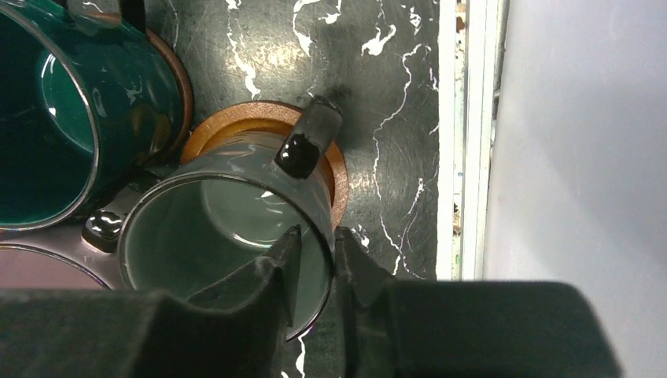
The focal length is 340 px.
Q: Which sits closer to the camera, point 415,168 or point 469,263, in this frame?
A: point 415,168
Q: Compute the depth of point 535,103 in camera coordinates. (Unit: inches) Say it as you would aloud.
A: eight inches
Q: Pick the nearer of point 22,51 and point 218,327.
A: point 218,327
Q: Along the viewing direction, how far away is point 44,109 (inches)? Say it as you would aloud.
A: seven inches
